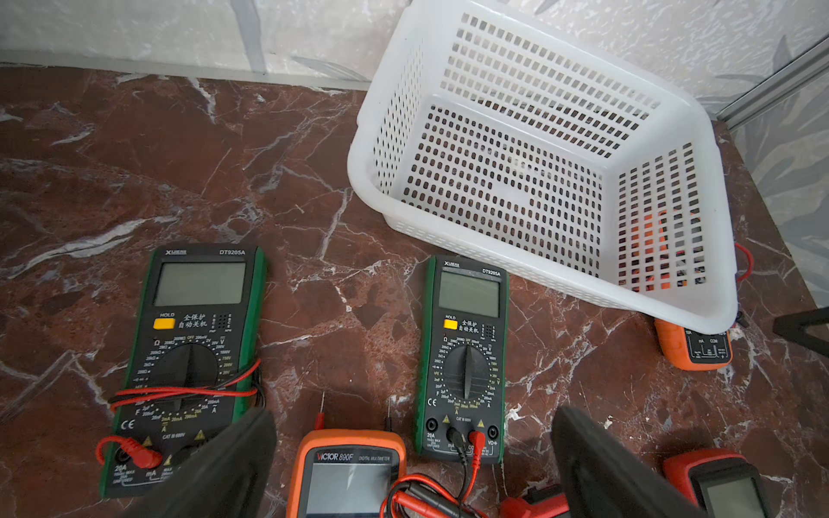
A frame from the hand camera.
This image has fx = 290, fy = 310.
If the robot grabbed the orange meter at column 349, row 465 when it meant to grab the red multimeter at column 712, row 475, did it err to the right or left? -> left
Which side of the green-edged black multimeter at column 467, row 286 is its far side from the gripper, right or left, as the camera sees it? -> right
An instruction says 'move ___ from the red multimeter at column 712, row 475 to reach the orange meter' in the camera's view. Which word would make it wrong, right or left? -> right
